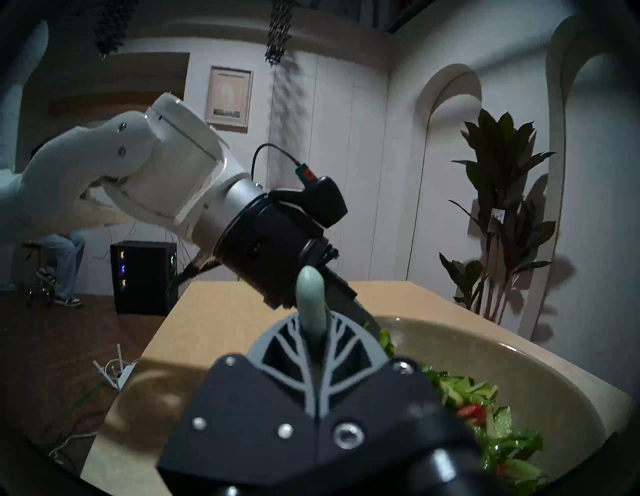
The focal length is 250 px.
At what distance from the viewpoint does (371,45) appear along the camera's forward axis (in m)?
2.282

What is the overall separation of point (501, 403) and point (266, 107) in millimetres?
2512

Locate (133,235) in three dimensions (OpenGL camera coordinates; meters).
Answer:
(-1.763, 0.125, -2.165)

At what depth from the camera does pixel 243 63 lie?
2010 millimetres

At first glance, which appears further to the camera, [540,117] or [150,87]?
[150,87]

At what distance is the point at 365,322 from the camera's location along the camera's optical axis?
0.203 m

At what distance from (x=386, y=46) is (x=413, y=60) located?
0.513 meters

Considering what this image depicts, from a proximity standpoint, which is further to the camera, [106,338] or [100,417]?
[106,338]

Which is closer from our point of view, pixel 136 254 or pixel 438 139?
pixel 136 254

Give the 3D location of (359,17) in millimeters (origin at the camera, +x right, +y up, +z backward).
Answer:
(614, 3315, -2940)

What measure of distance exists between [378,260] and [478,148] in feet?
5.427

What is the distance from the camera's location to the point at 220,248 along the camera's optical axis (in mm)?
186

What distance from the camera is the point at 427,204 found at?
86.74 inches

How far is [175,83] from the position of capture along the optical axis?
7.229ft

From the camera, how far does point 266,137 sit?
2.188m

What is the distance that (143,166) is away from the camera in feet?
0.540

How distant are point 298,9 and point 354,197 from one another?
198.7cm

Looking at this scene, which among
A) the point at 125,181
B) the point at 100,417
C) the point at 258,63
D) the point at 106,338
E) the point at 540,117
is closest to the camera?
the point at 125,181

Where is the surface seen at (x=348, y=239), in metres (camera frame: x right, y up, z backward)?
(0.341, 0.096, -2.574)

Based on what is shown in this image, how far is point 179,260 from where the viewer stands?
2.165 meters

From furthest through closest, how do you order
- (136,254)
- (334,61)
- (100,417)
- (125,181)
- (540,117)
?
(334,61)
(136,254)
(540,117)
(100,417)
(125,181)

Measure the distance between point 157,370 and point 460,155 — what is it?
2249 mm

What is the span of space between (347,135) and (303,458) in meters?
2.642
